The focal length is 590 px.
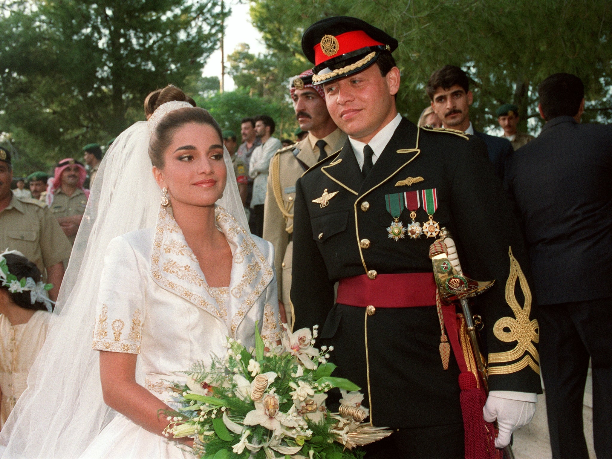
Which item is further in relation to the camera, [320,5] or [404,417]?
[320,5]

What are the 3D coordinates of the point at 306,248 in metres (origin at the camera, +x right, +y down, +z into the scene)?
(0.00, 0.08, 2.58)

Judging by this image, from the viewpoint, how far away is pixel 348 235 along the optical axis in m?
2.35

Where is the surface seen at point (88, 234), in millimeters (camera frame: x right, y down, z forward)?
(-1048, 25, 2852)

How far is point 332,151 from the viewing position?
3926mm

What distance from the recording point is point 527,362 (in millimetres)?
2027

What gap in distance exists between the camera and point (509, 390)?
2.01m

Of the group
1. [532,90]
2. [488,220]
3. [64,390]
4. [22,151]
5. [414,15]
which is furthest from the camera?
[22,151]

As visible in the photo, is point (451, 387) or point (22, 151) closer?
point (451, 387)

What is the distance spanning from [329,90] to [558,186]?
193 cm

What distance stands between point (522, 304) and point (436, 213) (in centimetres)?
44

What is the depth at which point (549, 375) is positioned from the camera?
12.8 ft

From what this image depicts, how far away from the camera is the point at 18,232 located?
482 cm

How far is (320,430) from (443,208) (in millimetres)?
936

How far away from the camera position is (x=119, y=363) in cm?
202

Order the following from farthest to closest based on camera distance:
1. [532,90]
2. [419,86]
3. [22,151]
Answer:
1. [22,151]
2. [532,90]
3. [419,86]

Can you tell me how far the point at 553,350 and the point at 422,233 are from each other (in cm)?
217

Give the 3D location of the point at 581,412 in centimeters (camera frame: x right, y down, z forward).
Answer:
(180, 120, 387)

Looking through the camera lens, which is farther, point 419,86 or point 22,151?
point 22,151

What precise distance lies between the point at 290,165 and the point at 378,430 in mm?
2316

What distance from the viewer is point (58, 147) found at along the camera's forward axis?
21.6 metres

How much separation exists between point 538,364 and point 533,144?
2167 millimetres

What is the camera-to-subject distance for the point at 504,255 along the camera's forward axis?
2.11 m
